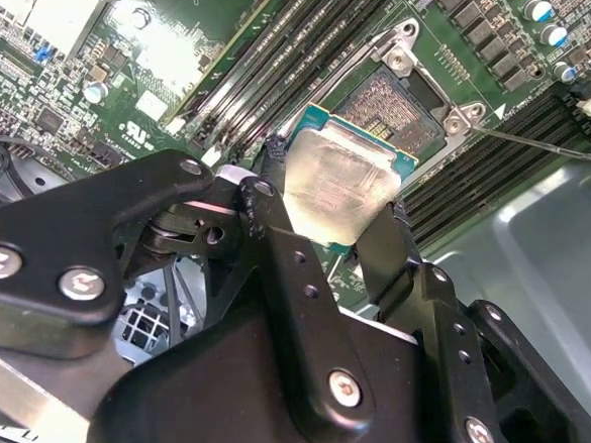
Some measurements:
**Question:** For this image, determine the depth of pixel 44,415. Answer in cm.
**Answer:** 5.6 cm

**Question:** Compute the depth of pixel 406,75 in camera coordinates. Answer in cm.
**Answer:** 19.3 cm

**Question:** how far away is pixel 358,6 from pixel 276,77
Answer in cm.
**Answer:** 4.9 cm

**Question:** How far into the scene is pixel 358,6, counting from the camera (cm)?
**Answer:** 17.6 cm

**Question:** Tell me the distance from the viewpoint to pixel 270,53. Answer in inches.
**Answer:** 7.4 in

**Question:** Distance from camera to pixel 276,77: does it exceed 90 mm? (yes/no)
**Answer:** yes

